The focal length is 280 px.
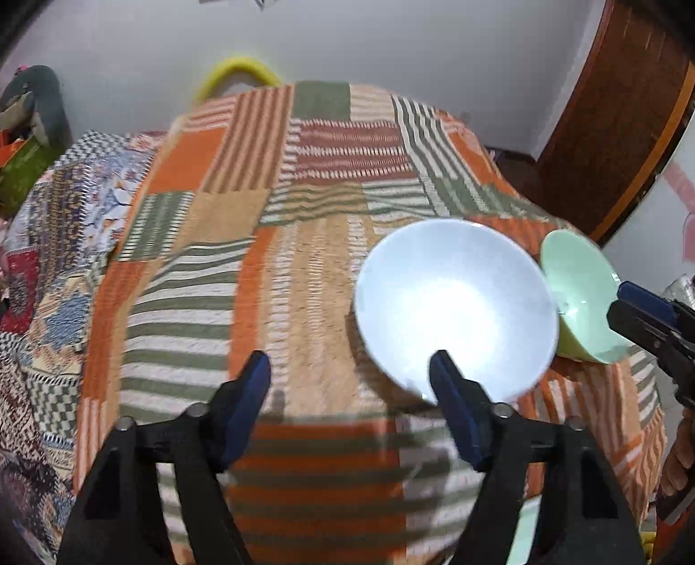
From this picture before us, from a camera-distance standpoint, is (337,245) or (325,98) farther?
(325,98)

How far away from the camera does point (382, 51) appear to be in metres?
0.959

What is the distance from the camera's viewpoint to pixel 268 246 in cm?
24.6

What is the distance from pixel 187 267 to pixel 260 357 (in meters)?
0.187

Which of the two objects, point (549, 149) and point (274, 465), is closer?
point (274, 465)

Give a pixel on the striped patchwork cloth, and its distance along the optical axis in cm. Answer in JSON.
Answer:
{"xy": [306, 271], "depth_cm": 22.8}

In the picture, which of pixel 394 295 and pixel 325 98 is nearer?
pixel 394 295

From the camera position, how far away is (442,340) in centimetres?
20.1

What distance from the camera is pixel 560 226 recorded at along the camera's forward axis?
28.2 cm

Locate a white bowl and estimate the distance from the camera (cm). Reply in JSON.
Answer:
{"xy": [454, 308], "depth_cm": 21.4}

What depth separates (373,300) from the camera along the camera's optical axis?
0.178 metres

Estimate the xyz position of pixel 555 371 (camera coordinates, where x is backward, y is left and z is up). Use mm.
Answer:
(-187, -185, -80)

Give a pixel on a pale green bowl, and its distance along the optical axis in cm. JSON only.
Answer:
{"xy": [576, 294], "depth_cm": 23.1}

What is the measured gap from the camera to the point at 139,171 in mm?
418

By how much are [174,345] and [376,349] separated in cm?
15.8

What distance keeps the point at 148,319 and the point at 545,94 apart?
2340 millimetres

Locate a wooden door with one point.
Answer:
[621, 128]

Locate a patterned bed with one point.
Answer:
[58, 263]

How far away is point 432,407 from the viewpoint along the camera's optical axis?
0.572 ft

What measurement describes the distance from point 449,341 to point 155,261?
32.9 centimetres

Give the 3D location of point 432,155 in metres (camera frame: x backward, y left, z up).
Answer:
(-0.400, -0.137, 0.205)

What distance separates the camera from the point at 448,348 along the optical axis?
19.7 cm
